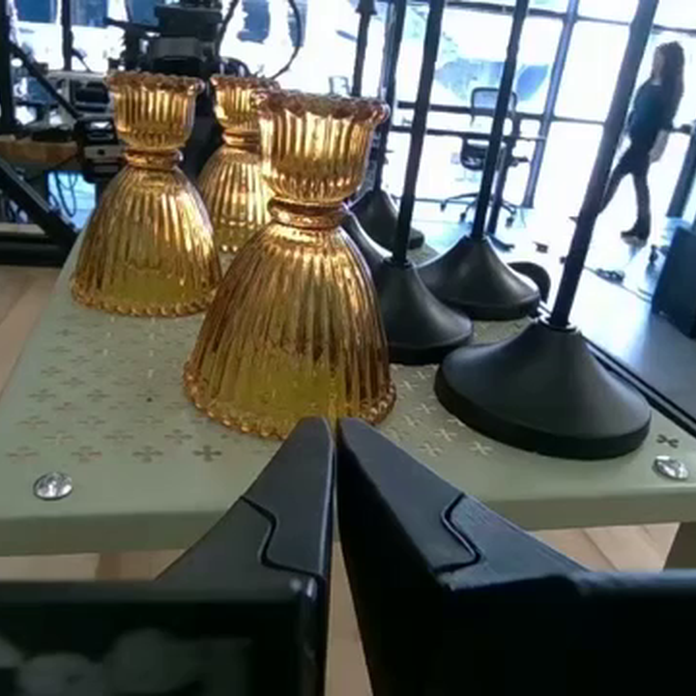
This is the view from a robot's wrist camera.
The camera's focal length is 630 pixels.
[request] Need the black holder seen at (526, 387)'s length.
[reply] About 0.068 m.
